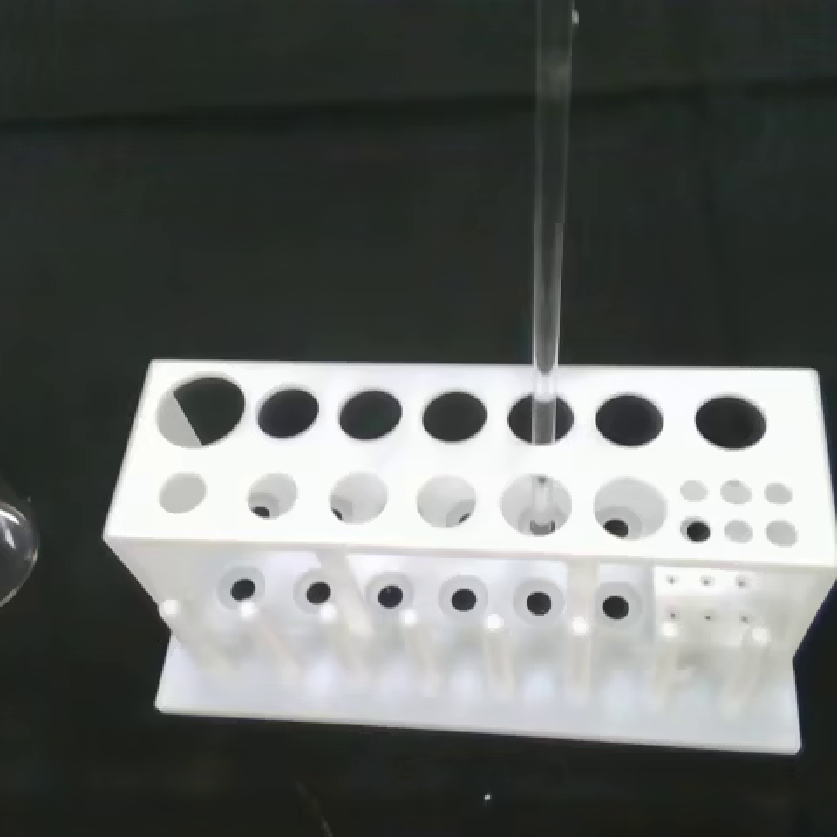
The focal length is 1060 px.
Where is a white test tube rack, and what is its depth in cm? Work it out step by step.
Location: (337, 576)
Edge pixels: (468, 729), (476, 367)
Size in pixels = sqrt((476 - 468)^2 + (729 - 367)^2) = 362 px
True size ≈ 13.0 cm
Distance from the camera = focal length * true size / size in pixels = 1060 * 13.0 / 362 = 38.1 cm
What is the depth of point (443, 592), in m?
0.410
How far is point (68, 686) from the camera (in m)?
0.411
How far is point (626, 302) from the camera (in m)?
0.483
